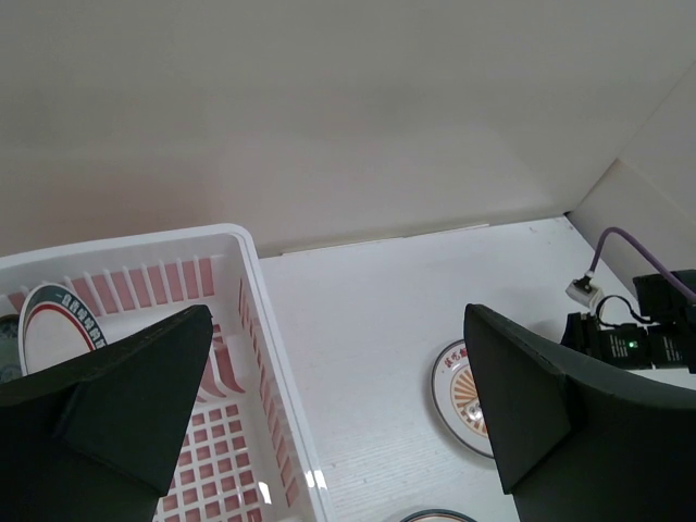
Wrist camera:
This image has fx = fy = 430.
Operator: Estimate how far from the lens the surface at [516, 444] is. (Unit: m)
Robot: 0.105 metres
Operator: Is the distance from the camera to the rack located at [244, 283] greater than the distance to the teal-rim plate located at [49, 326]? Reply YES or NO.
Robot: YES
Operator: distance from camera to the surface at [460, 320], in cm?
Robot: 68.4 centimetres
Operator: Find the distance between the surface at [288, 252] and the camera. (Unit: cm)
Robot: 70.8 centimetres
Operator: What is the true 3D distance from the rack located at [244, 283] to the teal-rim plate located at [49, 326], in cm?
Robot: 19.4 centimetres
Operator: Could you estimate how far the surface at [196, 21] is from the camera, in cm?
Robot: 39.6 centimetres
